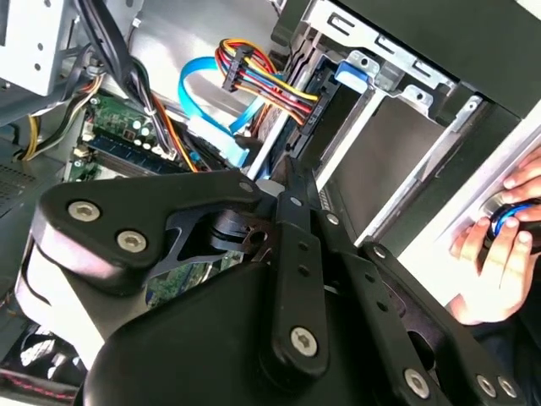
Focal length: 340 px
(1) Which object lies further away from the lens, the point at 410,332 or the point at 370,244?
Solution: the point at 370,244
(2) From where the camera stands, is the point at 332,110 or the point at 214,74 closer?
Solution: the point at 332,110
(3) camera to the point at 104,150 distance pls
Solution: 12.2 inches
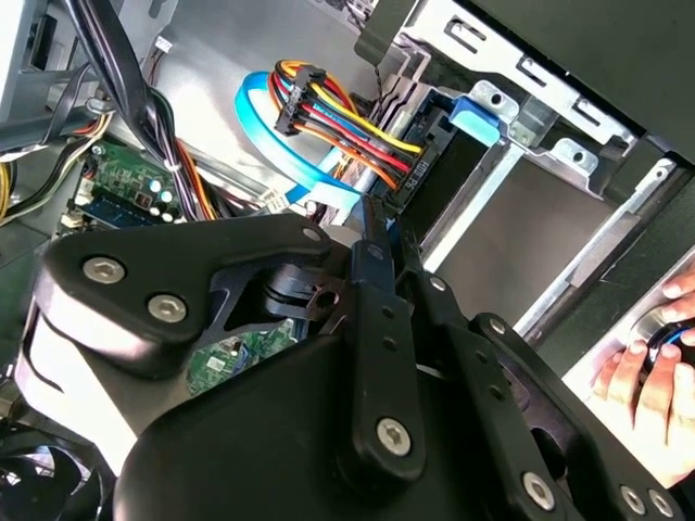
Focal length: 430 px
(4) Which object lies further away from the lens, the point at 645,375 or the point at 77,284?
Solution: the point at 645,375
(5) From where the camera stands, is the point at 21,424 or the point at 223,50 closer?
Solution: the point at 223,50
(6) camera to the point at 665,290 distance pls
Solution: 13.7 inches
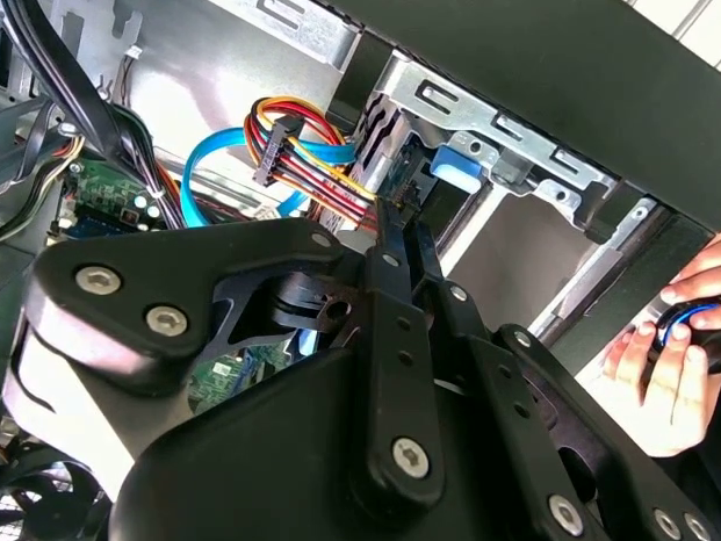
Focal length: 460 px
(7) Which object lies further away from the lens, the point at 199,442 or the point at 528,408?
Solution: the point at 528,408
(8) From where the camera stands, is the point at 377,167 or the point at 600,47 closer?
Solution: the point at 600,47
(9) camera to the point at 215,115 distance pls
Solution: 11.4 inches
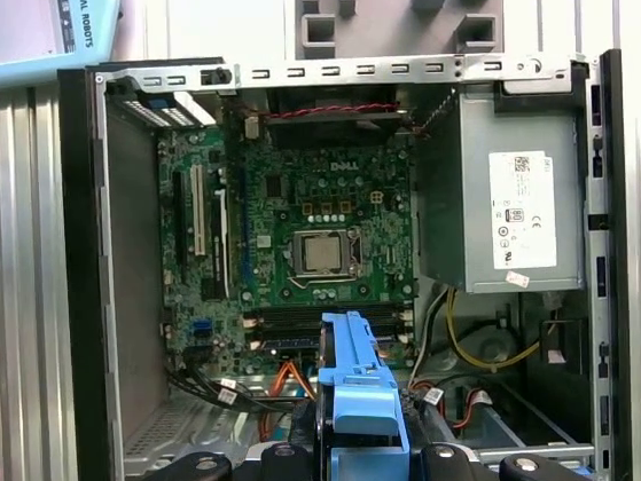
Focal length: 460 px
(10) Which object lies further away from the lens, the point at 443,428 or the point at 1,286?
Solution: the point at 1,286
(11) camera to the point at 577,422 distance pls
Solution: 12.4 inches
